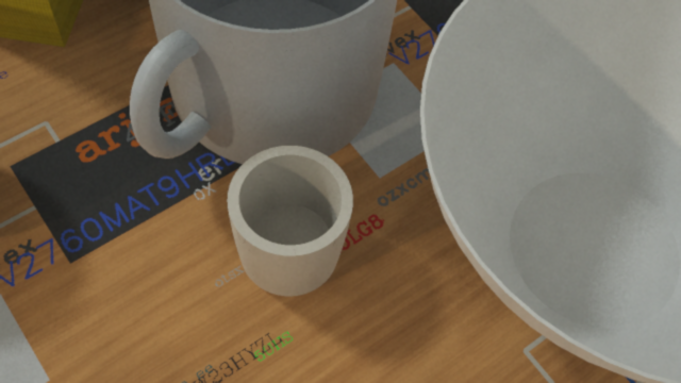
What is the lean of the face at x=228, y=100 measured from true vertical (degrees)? 1°
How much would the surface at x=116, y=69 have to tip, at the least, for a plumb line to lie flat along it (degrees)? 90°
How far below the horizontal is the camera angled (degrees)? 61°
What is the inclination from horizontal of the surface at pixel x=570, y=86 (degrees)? 57°
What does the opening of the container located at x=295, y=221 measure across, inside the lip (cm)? 3.6 cm
